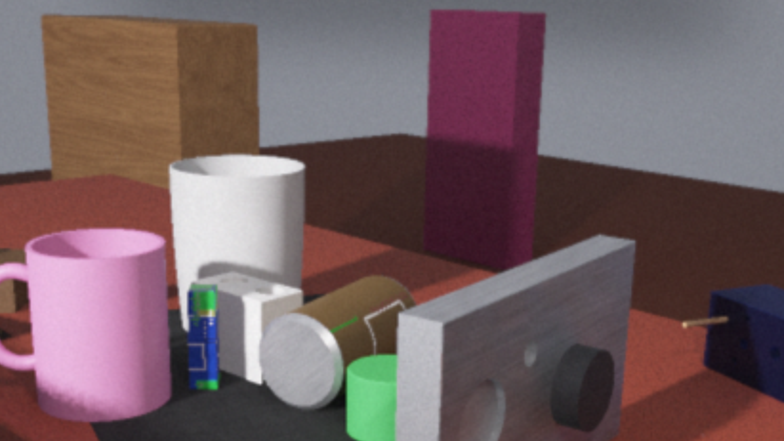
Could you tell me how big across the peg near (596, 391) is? Roughly 4.7 cm
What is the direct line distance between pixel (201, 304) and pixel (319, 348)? Roughly 9.5 cm
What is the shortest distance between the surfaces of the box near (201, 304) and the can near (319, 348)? Roughly 3.5 cm
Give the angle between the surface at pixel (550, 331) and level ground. Roughly 90 degrees
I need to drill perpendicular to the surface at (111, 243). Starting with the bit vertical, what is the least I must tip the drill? Roughly 90 degrees
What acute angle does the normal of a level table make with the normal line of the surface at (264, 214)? Roughly 89 degrees
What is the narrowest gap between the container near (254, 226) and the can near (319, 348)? Roughly 6.3 cm
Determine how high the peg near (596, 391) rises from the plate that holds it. Roughly 1.7 cm
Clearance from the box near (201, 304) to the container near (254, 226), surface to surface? Roughly 8.2 cm
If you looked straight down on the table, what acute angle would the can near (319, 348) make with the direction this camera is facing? Roughly 27 degrees
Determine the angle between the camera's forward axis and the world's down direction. Roughly 78 degrees
